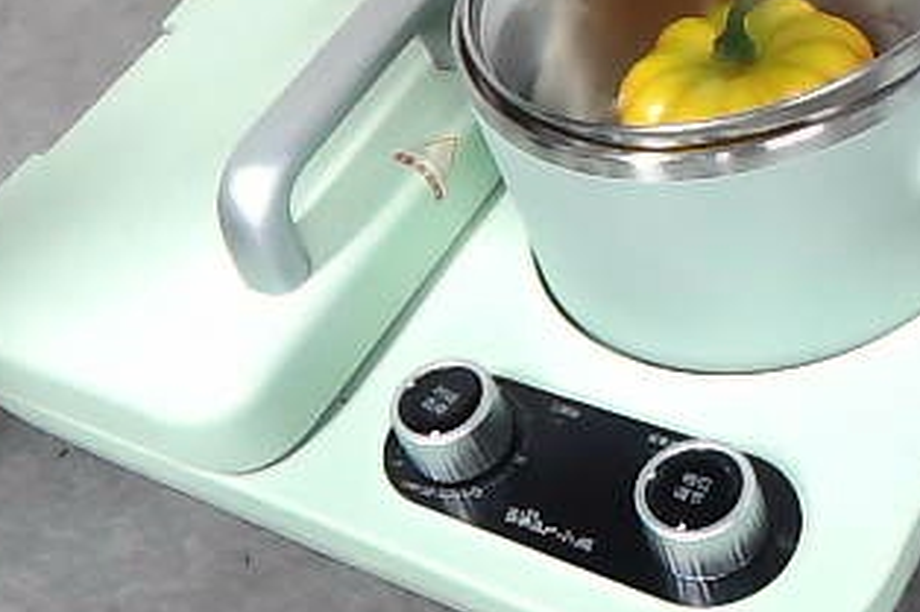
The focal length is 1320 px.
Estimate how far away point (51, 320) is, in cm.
44.1
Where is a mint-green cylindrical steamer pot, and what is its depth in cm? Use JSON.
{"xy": [757, 241], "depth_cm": 34.4}
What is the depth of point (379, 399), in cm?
42.5
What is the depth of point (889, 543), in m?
0.344
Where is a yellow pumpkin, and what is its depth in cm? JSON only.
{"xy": [731, 60], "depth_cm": 39.5}
